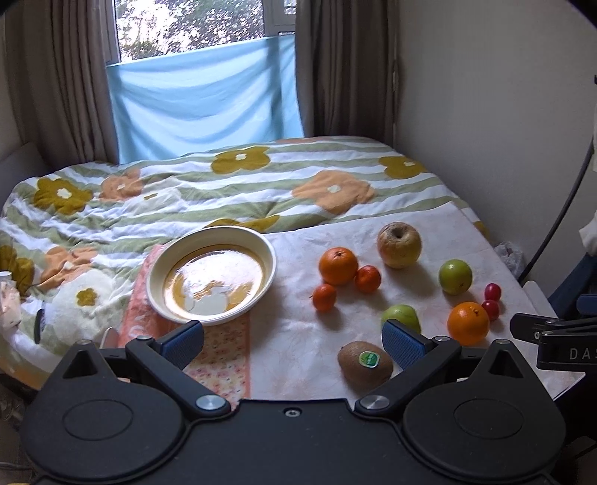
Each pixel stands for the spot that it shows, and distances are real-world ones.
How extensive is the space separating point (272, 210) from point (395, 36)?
124.3cm

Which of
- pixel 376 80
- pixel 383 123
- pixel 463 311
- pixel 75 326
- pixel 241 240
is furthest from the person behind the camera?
pixel 383 123

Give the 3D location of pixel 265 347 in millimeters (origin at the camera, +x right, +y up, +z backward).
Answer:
(-33, -109, -333)

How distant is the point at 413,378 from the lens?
72 mm

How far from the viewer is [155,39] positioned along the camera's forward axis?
104.7 cm

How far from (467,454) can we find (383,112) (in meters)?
1.714

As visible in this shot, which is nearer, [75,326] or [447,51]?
[75,326]

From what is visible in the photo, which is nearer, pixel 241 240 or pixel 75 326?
pixel 241 240

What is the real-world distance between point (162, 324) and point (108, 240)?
70.1cm

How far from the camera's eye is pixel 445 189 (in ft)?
2.912

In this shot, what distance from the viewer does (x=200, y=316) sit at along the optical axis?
361mm

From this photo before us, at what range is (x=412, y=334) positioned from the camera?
114mm

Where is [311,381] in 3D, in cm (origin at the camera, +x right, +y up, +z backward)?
(2.2, -14.0, -29.8)

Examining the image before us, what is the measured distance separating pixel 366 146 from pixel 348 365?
1280 mm

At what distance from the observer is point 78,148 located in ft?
3.754

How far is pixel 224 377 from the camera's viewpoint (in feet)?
0.995

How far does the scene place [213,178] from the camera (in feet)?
3.501

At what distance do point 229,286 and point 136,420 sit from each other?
1.173ft

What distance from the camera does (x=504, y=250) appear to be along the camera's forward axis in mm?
809

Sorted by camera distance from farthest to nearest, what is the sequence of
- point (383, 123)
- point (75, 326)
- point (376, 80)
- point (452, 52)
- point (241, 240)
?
point (383, 123) → point (376, 80) → point (452, 52) → point (75, 326) → point (241, 240)

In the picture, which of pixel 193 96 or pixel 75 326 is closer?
pixel 75 326

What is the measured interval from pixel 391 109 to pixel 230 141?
97.8 centimetres

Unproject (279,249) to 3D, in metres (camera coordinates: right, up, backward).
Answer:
(-0.021, 0.016, -0.467)
